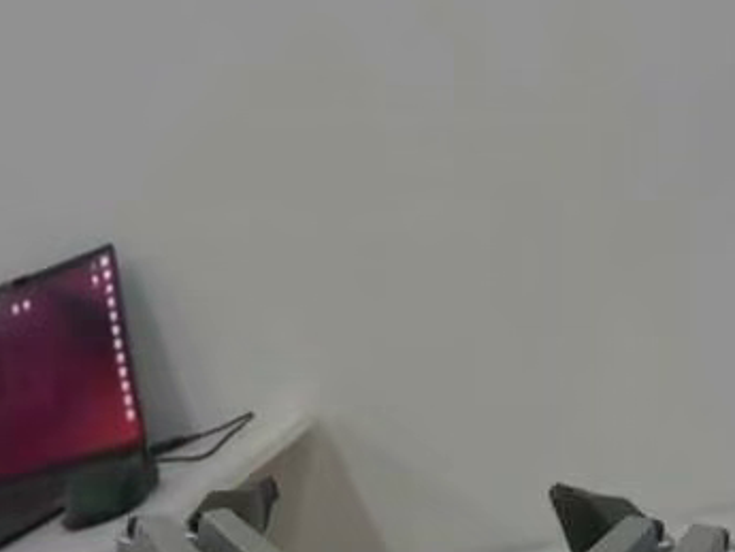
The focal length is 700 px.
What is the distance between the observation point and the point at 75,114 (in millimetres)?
859

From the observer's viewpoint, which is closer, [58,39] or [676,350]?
[676,350]

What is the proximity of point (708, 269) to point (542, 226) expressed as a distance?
0.162 m

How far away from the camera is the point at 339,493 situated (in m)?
0.808

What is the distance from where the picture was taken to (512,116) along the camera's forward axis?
70.0cm

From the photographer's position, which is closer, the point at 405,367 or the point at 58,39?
the point at 405,367

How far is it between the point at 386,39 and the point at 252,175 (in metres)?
0.207

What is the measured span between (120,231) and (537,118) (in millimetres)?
505

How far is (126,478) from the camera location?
0.592 m

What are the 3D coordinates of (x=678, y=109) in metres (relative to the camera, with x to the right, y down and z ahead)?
(0.290, -0.154, 0.652)

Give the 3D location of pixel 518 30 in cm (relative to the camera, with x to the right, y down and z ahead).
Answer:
(14.7, -23.6, 68.9)

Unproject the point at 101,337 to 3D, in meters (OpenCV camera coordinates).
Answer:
(-0.315, 0.074, 0.837)

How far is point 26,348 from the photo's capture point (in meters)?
0.880

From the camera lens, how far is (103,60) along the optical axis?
83.7cm

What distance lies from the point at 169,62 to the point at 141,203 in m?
0.164

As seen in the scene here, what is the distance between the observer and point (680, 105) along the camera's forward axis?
0.650 m

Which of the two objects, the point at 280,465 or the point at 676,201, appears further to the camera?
the point at 280,465

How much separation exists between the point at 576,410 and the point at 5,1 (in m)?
0.814

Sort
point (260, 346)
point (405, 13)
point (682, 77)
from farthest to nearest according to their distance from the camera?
point (260, 346) > point (405, 13) > point (682, 77)

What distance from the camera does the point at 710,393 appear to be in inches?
26.37

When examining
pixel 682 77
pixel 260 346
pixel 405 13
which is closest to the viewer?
pixel 682 77

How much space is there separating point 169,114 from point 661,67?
1.725 ft

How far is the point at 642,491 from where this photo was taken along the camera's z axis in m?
0.700
